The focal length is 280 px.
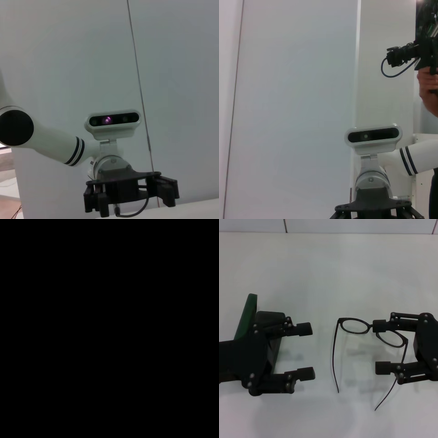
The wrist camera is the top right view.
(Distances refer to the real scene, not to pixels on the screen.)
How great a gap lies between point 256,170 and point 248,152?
0.199ft

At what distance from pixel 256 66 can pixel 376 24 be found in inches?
53.57

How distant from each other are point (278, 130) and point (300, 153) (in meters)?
0.106

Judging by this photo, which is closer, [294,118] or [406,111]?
[294,118]

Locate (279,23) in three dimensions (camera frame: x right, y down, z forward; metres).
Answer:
(-0.169, -0.297, 0.973)

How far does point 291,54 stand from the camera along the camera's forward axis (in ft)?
3.111

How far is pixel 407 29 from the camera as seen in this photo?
203.8 cm

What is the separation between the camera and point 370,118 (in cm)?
196.0

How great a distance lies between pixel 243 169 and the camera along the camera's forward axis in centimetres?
89.6

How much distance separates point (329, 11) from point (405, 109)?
3.839 ft

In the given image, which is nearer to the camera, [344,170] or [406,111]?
[344,170]

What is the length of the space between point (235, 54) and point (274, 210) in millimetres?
528

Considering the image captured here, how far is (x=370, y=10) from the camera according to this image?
2097 mm

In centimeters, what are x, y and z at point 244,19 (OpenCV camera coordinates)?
(-29.3, -31.7, 99.2)

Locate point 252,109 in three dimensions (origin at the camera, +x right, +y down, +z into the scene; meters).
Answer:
(-0.253, -0.001, 0.933)

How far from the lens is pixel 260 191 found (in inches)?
34.49

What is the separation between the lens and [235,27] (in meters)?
0.953

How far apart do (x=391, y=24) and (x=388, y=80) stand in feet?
1.401

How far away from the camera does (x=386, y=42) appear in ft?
6.704

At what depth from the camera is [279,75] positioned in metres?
0.941

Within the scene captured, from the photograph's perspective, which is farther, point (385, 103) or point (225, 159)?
point (385, 103)
